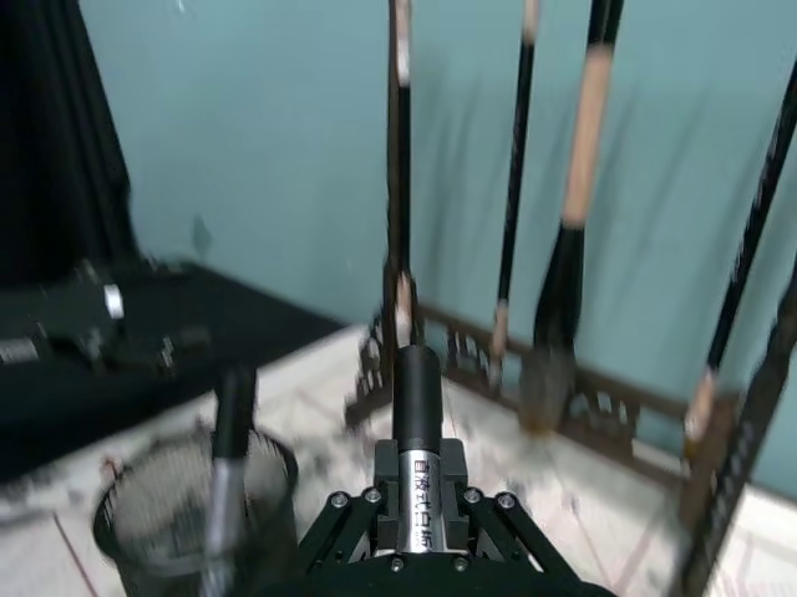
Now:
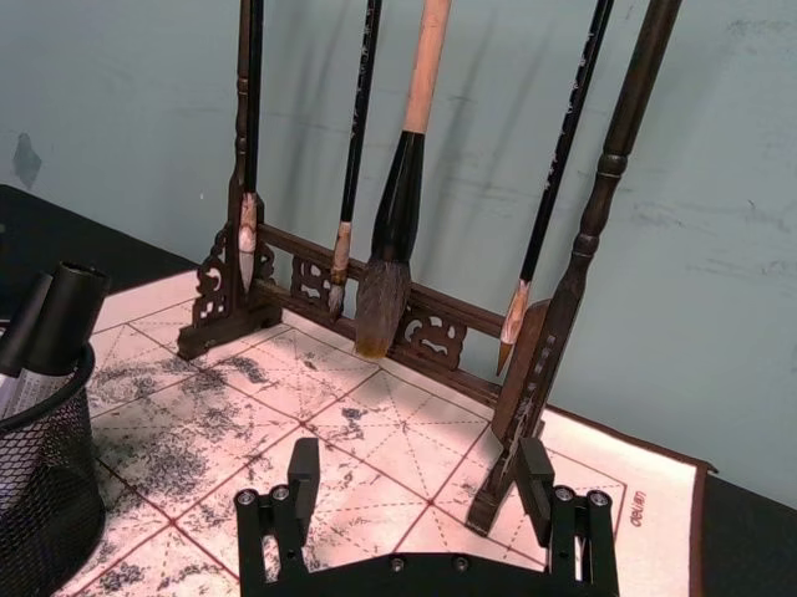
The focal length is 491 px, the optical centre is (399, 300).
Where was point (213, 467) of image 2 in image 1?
hidden
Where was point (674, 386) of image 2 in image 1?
out of view
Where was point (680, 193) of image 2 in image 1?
out of view
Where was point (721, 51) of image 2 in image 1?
out of view
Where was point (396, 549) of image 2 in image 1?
out of view
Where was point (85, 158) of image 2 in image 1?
[248, 232]
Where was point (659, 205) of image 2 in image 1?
out of view
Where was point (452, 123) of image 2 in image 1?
[602, 180]
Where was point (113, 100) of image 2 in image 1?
[271, 181]
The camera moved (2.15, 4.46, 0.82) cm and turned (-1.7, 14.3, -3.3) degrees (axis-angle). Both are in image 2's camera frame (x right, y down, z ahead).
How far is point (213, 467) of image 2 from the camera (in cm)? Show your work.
Same point in image 1: hidden, so can't triangulate
Depth ≈ 29.1 cm
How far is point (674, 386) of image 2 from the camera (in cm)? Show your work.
Same point in image 1: out of view, so can't triangulate
Depth ≈ 36.0 cm
